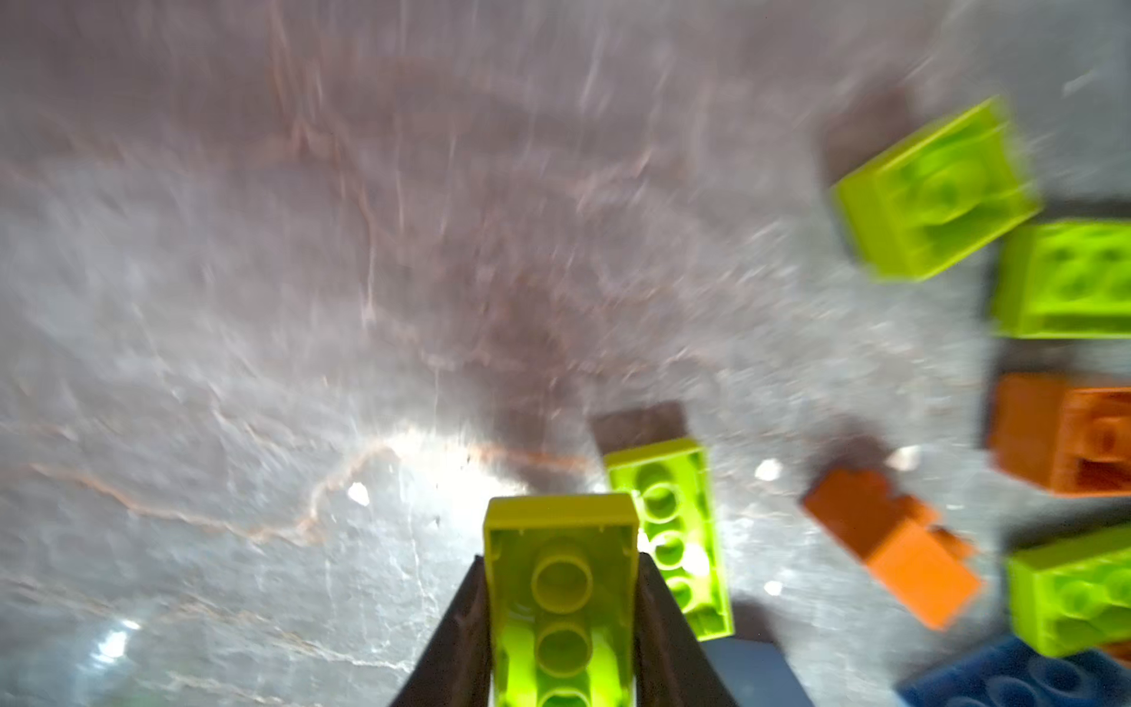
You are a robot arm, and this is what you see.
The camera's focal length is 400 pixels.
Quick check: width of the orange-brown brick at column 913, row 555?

roughly 2.5 centimetres

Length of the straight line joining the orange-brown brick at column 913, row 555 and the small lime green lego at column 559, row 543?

Straight line: 10.7 centimetres.

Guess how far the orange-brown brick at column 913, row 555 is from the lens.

Depth: 11.2 centimetres.

